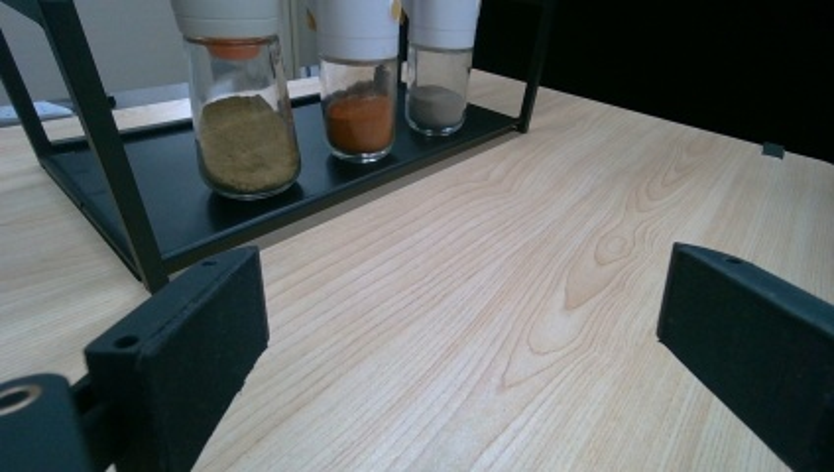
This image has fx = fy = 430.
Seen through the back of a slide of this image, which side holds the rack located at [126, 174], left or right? right
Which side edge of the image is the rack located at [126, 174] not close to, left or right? right
